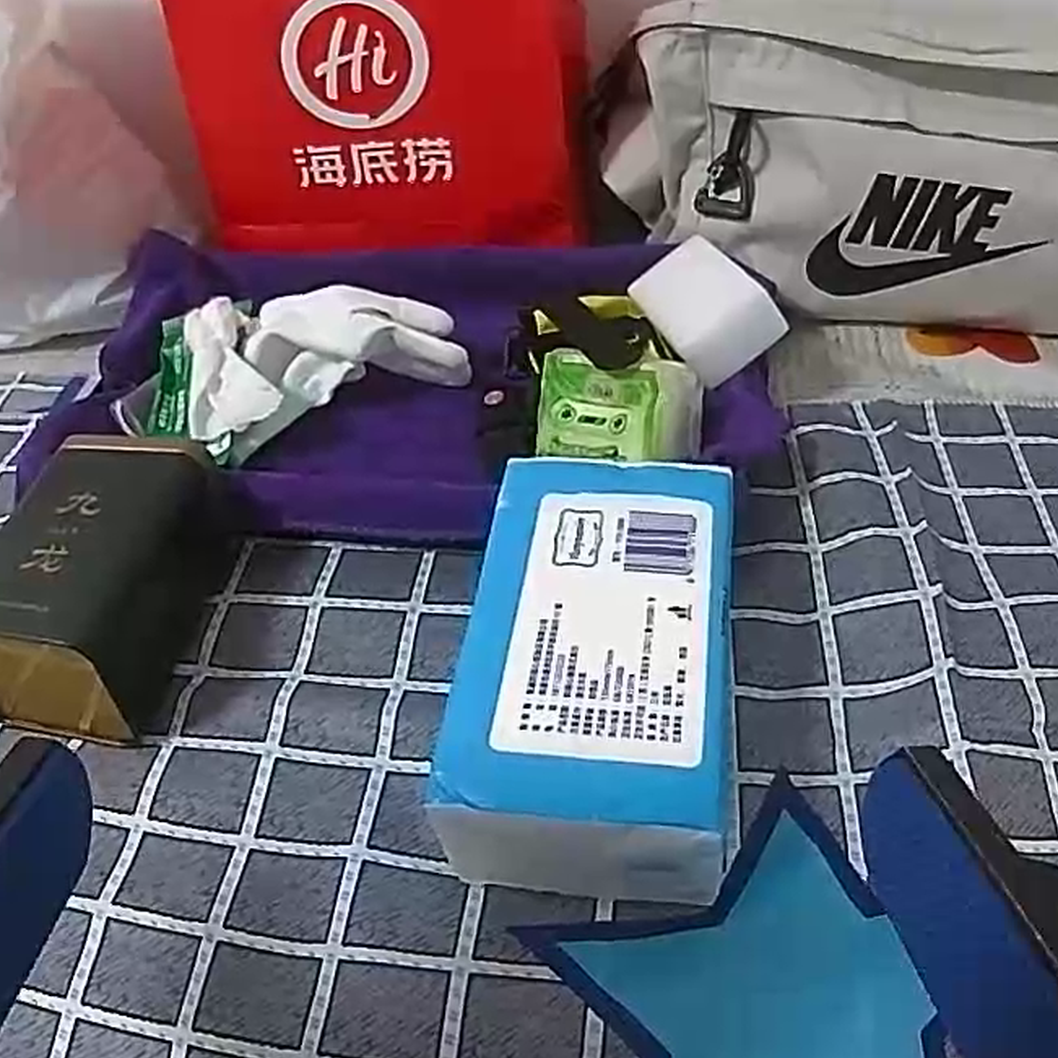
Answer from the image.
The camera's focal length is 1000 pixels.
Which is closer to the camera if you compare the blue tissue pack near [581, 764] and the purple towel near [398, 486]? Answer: The blue tissue pack.
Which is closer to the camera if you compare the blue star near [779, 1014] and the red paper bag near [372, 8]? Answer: The blue star.
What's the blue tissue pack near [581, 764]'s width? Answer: 3.4 inches.
